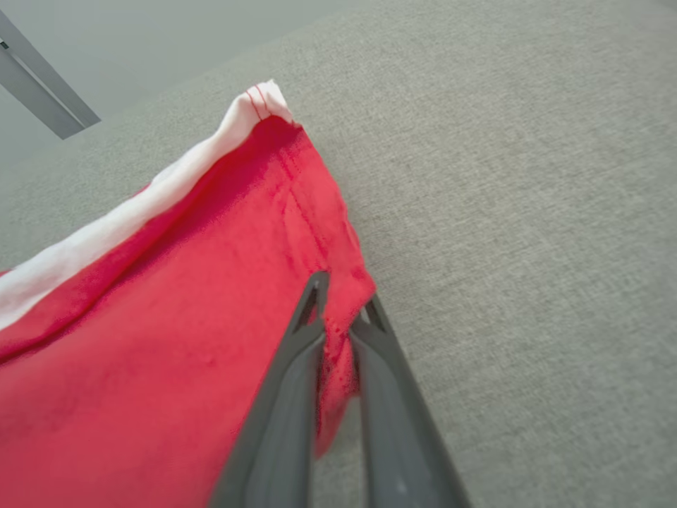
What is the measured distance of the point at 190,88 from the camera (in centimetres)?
25.5

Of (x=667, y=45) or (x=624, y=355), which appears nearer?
(x=624, y=355)

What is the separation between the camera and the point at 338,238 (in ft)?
0.415

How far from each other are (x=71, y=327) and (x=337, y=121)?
0.529ft

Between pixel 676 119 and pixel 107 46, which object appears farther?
pixel 107 46

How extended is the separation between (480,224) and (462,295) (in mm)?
32

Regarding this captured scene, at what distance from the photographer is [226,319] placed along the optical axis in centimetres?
13.0

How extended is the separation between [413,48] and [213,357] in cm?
20.7

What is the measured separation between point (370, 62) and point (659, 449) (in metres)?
0.220

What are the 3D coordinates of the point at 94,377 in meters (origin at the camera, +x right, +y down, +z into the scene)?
(-0.088, 0.045, 0.122)

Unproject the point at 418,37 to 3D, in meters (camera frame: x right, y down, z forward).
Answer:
(0.051, -0.137, 0.220)

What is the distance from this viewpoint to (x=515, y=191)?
14.3 centimetres

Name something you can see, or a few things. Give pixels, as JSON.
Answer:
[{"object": "red hem", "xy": [338, 281]}]

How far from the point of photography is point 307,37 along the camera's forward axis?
0.257m

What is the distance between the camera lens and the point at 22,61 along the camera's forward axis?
1.499ft

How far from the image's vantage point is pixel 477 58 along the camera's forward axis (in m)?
0.195

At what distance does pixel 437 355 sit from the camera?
0.116 metres

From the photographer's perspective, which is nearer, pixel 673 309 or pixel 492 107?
pixel 673 309
